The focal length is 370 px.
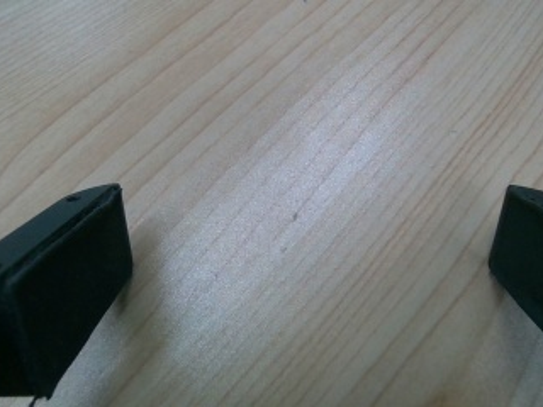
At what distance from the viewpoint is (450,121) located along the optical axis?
113 millimetres

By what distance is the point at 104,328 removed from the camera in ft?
0.303

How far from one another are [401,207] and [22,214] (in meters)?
0.105

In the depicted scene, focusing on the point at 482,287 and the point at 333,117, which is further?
the point at 333,117

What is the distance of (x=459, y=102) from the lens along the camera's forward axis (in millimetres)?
116

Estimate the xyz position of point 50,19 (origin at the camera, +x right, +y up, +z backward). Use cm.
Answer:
(-7.8, 6.5, -13.3)

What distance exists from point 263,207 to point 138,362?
4.9cm

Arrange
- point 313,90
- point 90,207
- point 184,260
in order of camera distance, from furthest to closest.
point 313,90, point 184,260, point 90,207

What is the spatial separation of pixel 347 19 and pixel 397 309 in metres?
0.101

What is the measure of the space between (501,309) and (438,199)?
3.3cm

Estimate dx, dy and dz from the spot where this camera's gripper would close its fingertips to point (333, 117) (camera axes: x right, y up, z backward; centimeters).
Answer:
(0.5, 2.9, -0.3)

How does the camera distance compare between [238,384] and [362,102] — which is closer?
[238,384]

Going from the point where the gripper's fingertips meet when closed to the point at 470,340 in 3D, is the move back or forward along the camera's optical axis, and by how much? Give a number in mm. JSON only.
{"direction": "back", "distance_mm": 22}

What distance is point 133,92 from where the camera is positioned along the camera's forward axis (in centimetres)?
11.9

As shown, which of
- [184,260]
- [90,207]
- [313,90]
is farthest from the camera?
[313,90]

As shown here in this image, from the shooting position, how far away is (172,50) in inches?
4.96

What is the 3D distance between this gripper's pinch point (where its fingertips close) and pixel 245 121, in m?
0.036

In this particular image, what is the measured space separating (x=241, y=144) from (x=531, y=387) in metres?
0.098

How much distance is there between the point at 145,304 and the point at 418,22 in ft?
0.423

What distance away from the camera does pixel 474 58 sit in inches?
4.83

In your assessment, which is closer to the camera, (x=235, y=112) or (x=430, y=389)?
(x=430, y=389)

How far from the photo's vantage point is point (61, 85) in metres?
0.121

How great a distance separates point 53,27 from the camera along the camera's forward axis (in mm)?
131

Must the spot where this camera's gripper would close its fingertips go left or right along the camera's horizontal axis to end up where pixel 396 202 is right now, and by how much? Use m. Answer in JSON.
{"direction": "right", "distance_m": 0.021}

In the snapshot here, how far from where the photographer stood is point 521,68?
121 mm

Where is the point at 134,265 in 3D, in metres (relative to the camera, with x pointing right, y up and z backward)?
(-0.036, -0.016, -0.098)

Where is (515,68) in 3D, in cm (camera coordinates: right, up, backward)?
(8.3, 4.6, -12.1)
